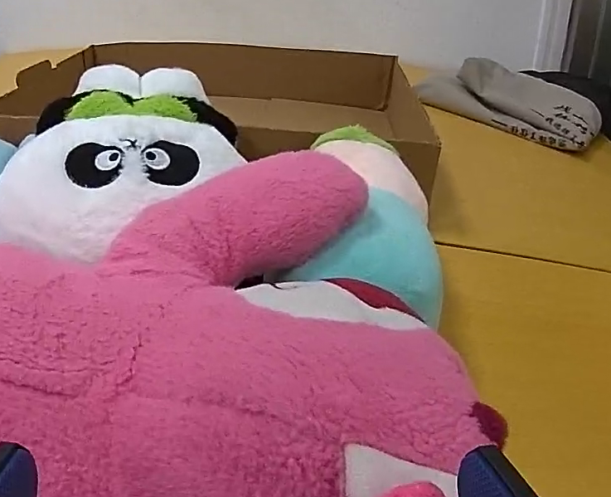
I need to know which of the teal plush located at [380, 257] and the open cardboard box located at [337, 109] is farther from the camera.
open cardboard box
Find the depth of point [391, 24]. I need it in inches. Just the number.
42.1
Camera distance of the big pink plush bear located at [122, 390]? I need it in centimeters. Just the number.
14.4
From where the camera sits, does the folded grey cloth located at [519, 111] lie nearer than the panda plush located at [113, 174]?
No
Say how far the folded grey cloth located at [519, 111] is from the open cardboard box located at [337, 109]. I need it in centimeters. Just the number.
30.7
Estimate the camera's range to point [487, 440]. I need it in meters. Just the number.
0.146
